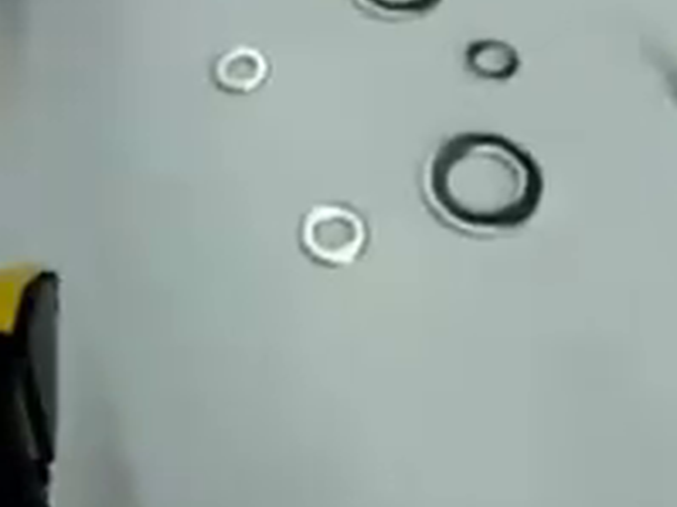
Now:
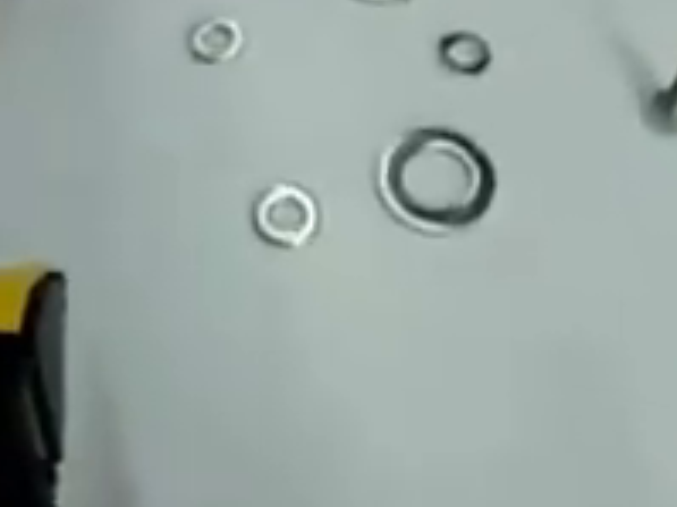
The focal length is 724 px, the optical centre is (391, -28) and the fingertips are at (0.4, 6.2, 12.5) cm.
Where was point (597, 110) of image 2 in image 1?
[629, 101]
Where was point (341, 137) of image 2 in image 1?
[379, 152]
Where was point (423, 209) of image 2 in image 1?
[471, 213]
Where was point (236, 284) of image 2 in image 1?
[285, 307]
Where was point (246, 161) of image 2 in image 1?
[284, 185]
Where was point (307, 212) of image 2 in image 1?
[355, 229]
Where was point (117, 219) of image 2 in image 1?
[154, 255]
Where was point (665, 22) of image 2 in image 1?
out of view
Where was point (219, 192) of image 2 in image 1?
[260, 218]
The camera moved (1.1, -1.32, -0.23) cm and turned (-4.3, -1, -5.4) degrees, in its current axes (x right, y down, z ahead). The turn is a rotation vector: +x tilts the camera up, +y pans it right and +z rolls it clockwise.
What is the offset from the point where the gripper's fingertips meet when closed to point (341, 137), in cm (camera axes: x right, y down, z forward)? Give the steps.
In image 1: (379, 152)
Lens distortion: small
With the camera's turn undone = (379, 152) rotated by (4.3, 1, 5.4) degrees = (378, 94)
Parallax in y = 94 - 137 = -43 px
Pixels from centre = 94 - (-28) = 122 px
Depth = (focal length * move down - pixels from centre * move ahead) / parallax = (724 * (-1.32) - 122 * (-0.23)) / (-43) = (-955.68 - (-28.06)) / (-43) = -927.62 / (-43) = 21.6 cm
Right of the camera ~ -1.5 cm
Down from the camera ~ 5.1 cm
From the fingertips = (right, down, depth) - fingertips = (-1.5, 5.1, 21.6) - (0.4, 6.2, 12.5) = (-1.9, -1.1, 9.1) cm
Is that point where the fingertips would close? no
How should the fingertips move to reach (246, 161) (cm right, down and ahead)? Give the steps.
In image 1: (284, 185)
Lens distortion: small
With the camera's turn undone = (284, 185) rotated by (4.3, 1, 5.4) degrees = (282, 117)
Parallax in y = 117 - 161 = -44 px
Pixels from centre = 117 - (-28) = 145 px
Depth = (focal length * move down - pixels from centre * move ahead) / parallax = (724 * (-1.32) - 145 * (-0.23)) / (-44) = (-955.68 - (-33.35)) / (-44) = -922.33 / (-44) = 21.0 cm
Right of the camera ~ -4.4 cm
Down from the camera ~ 5.7 cm
From the fingertips = (right, down, depth) - fingertips = (-4.4, 5.7, 21.0) - (0.4, 6.2, 12.5) = (-4.8, -0.5, 8.5) cm
Is that point where the fingertips would close? no
